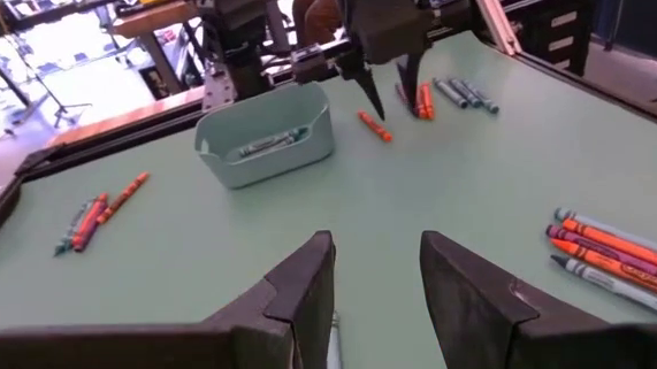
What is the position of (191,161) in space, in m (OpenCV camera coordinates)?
(-0.187, -0.032, 0.517)

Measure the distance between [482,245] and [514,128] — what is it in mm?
168

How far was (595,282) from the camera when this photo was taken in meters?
0.238

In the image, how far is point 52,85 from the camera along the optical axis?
132.89 inches

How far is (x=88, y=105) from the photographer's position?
3051 mm

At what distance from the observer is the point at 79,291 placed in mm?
371

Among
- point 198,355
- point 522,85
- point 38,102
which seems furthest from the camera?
point 38,102

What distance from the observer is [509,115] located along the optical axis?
41.2 centimetres

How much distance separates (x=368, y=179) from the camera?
0.389m

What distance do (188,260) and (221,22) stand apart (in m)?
0.330

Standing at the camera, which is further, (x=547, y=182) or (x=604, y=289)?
(x=547, y=182)

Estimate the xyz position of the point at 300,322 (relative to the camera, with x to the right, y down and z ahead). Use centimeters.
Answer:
(-0.5, 2.4, 6.4)

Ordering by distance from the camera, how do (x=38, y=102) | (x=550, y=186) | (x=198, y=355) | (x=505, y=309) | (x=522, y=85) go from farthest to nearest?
(x=38, y=102)
(x=522, y=85)
(x=550, y=186)
(x=505, y=309)
(x=198, y=355)

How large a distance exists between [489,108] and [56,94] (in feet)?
13.022

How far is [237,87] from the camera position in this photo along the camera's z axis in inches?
22.53

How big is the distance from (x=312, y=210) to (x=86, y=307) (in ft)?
0.745

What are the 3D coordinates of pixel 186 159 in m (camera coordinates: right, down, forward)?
(-0.196, -0.035, 0.526)

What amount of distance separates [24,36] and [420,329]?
4.007 metres

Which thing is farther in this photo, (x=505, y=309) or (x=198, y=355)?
(x=505, y=309)

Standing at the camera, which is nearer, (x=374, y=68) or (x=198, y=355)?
(x=198, y=355)

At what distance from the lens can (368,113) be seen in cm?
49.4

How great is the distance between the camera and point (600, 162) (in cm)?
32.2

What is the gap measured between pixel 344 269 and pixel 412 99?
17.5 cm
